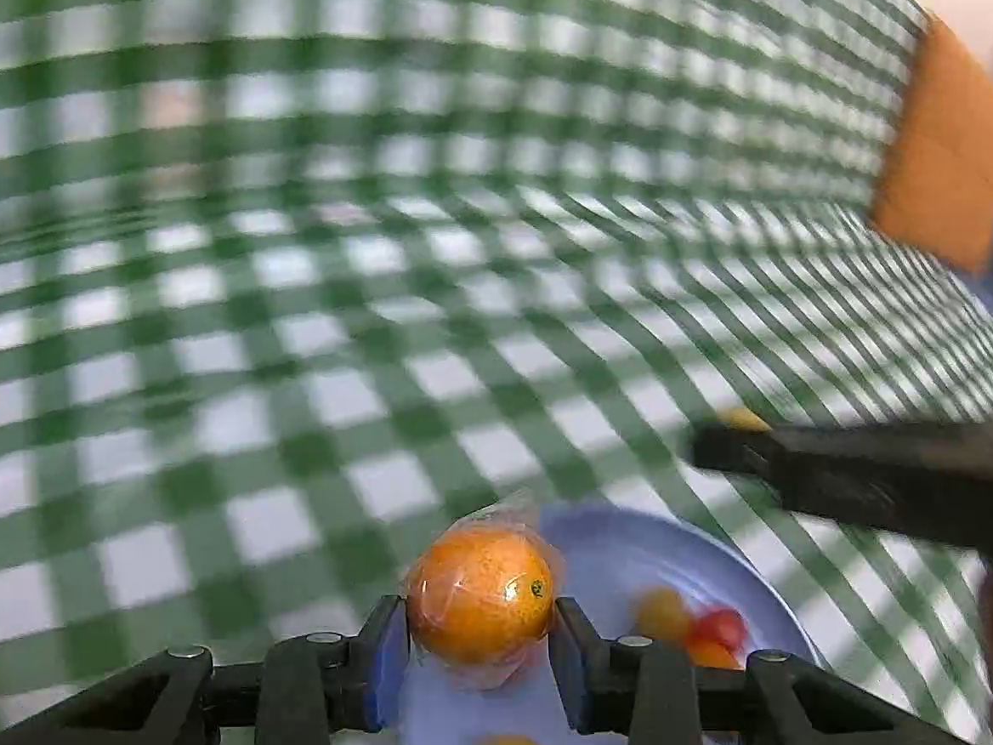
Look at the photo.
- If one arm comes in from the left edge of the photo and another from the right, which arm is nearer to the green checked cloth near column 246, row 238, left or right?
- left
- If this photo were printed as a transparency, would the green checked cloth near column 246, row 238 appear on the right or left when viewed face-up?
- left
